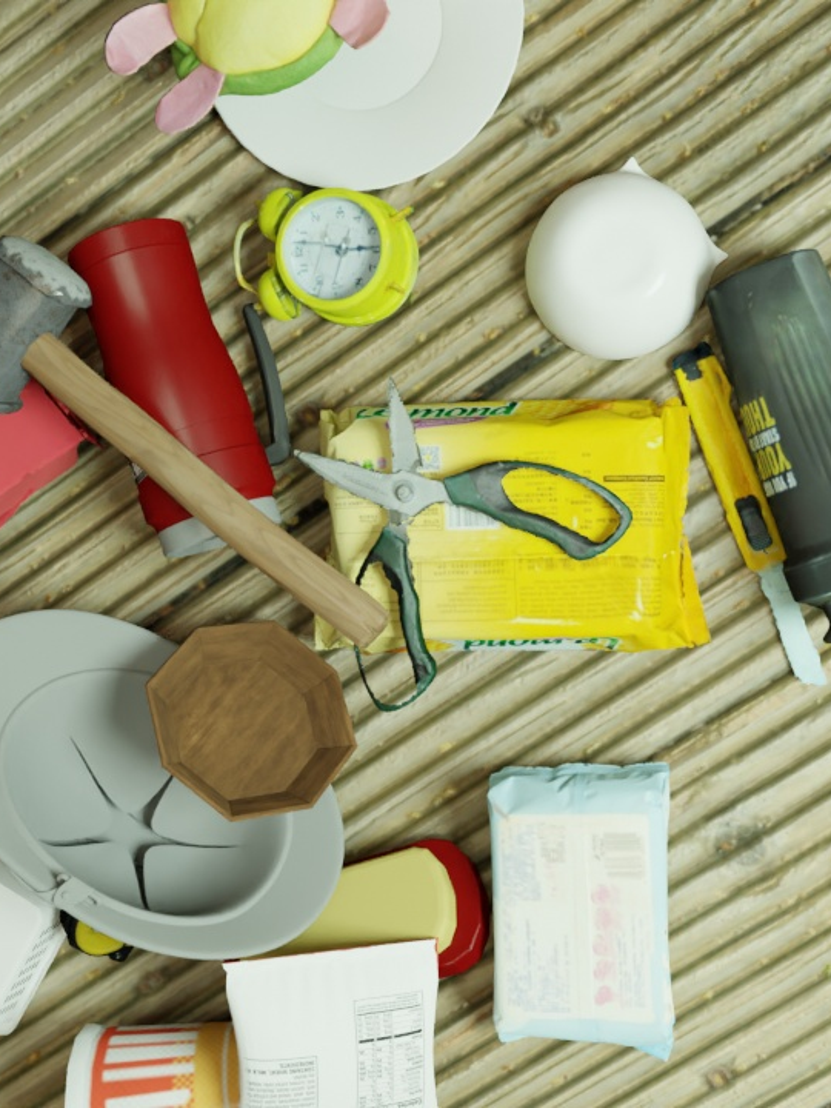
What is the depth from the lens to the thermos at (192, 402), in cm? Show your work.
Opposite edges: (115, 225), (222, 545)
True span parallel to the image plane ≈ 21.3 cm
Apparent span = sqrt((222 - 115)^2 + (545 - 225)^2) = 337 px
Focal length ≈ 1410 px
Distance = focal length * true span / apparent span = 1410 * 21.3 / 337 = 89.1 cm
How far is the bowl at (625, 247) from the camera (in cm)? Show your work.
Opposite edges: (676, 191), (560, 340)
True span parallel to the image plane ≈ 11.5 cm
Apparent span = sqrt((676 - 560)^2 + (340 - 191)^2) = 189 px
Distance = focal length * true span / apparent span = 1410 * 11.5 / 189 = 85.8 cm
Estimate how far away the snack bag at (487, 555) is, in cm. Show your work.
Opposite edges: (299, 461), (690, 461)
True span parallel to the image plane ≈ 24.0 cm
Apparent span = 690 - 299 = 391 px
Distance = focal length * true span / apparent span = 1410 * 24.0 / 391 = 86.5 cm
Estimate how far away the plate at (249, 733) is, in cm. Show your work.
Opposite edges: (152, 721), (351, 721)
True span parallel to the image plane ≈ 12.2 cm
Apparent span = 351 - 152 = 199 px
Distance = focal length * true span / apparent span = 1410 * 12.2 / 199 = 86.4 cm
